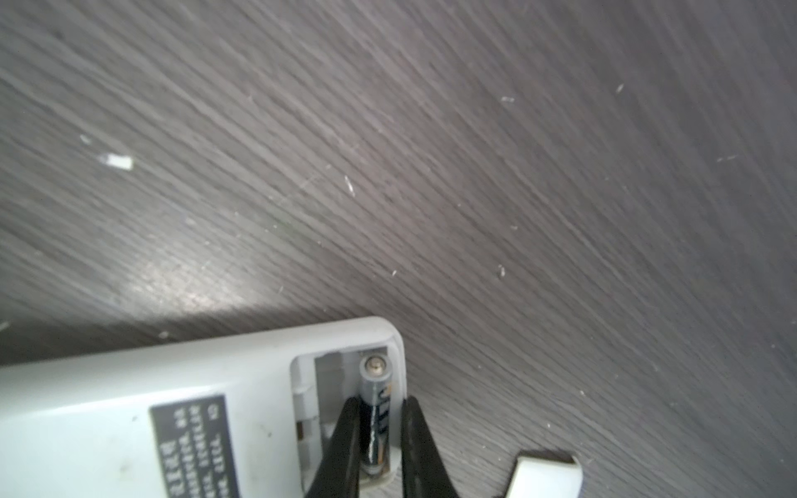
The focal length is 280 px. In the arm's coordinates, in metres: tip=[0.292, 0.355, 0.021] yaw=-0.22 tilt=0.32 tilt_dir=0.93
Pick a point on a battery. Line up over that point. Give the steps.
Battery: pixel (375, 365)
Going straight down, the gripper lands at: (378, 411)
Offset right in the picture ~ -0.002 m
Offset up in the picture ~ 0.020 m
Picture right, in the arm's axes = (cos(yaw), sin(yaw)) = (cos(-0.22), sin(-0.22)) = (0.976, -0.218)
Picture up, in the arm's axes = (-sin(yaw), cos(yaw)) = (0.218, 0.976)
Move = offset right * picture right + offset up * picture up = -0.002 * (0.976, -0.218) + 0.020 * (0.218, 0.976) = (0.002, 0.020) m
New position = tip + move = (0.292, 0.355) + (0.002, 0.020) = (0.294, 0.375) m
Distance to move = sqrt(0.002**2 + 0.020**2) = 0.02010 m
Lined up already (within 0.02 m)? 0.02010 >= 0.02, so no
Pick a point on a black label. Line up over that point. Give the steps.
Black label: pixel (192, 431)
Going straight down, the gripper lands at: (378, 411)
Offset right in the picture ~ -0.051 m
Offset up in the picture ~ 0.011 m (measured in the arm's xy plane; from this camera angle, the point appears below the landing spot)
Picture right, in the arm's axes = (cos(yaw), sin(yaw)) = (cos(-0.22), sin(-0.22)) = (0.976, -0.218)
Picture up, in the arm's axes = (-sin(yaw), cos(yaw)) = (0.218, 0.976)
Move = offset right * picture right + offset up * picture up = -0.051 * (0.976, -0.218) + 0.011 * (0.218, 0.976) = (-0.047, 0.022) m
New position = tip + move = (0.292, 0.355) + (-0.047, 0.022) = (0.245, 0.377) m
Distance to move = sqrt((-0.047)**2 + 0.022**2) = 0.052 m
Lined up already (within 0.02 m)? 0.052 >= 0.02, so no
